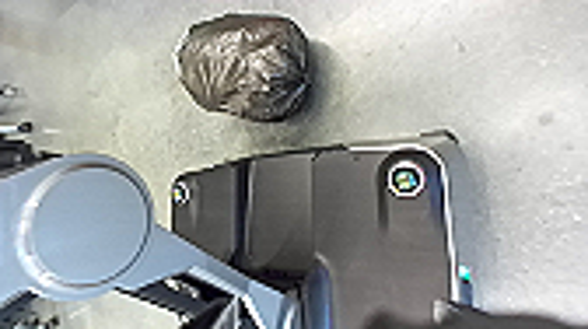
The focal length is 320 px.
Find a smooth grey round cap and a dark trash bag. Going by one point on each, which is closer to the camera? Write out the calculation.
Smooth grey round cap: at (85, 218), depth ≈ 28.4 cm
Dark trash bag: at (243, 54), depth ≈ 72.4 cm
Comparison: 28.4 < 72.4
Answer: smooth grey round cap
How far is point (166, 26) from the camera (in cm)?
118.0
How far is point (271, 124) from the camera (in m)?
0.943
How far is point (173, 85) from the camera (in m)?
1.176
